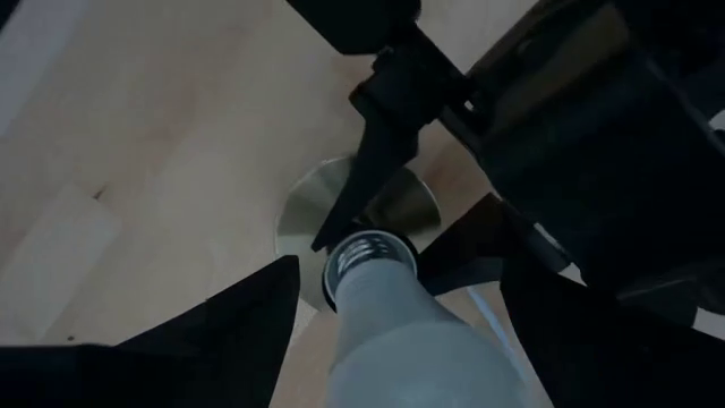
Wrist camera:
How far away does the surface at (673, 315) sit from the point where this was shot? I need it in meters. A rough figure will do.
0.13 meters
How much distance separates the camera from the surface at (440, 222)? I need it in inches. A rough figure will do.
9 inches
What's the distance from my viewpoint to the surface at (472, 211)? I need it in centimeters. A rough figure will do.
18 centimeters
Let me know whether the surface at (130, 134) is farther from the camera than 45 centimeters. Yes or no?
No
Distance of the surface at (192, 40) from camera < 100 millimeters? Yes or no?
No
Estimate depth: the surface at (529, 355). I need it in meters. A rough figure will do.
0.09 meters
